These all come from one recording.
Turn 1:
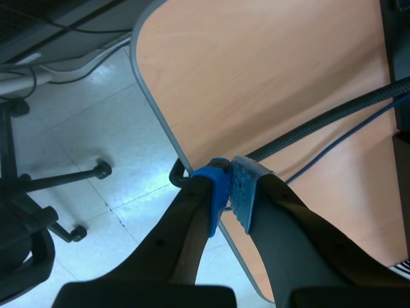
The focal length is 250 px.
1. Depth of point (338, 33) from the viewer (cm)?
24.6 centimeters
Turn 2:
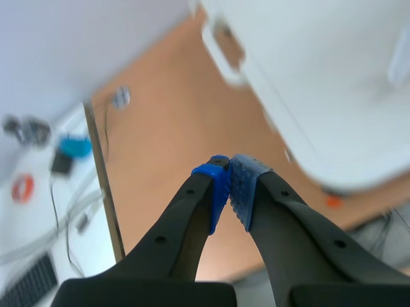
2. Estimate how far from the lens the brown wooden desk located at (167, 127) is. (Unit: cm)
67.4 centimeters
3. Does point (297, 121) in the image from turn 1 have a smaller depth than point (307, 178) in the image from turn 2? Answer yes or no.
Yes
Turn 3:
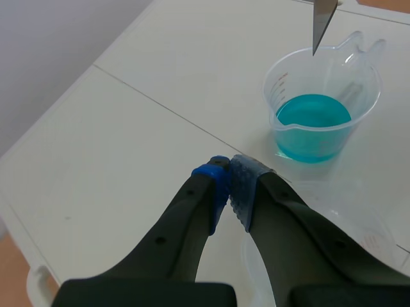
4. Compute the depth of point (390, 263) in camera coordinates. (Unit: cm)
21.8 centimeters
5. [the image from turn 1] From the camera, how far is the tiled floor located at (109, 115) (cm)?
101.0 centimeters
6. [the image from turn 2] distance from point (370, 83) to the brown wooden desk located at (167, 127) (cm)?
49.3 centimeters
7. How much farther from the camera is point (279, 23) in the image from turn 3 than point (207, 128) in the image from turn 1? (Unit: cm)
9.5 centimeters
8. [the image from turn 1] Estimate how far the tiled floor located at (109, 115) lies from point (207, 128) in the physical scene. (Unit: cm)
83.9 centimeters
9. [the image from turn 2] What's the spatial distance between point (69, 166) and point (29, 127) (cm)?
19.0 centimeters
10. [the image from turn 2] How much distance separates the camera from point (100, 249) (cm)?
64.7 centimeters
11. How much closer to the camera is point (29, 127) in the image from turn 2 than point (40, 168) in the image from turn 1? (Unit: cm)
48.5 centimeters
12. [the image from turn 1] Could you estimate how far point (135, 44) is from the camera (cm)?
24.1 centimeters
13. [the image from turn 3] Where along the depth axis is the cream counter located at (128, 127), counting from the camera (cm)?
37.3 centimeters
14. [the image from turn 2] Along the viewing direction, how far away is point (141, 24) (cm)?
71.8 centimeters
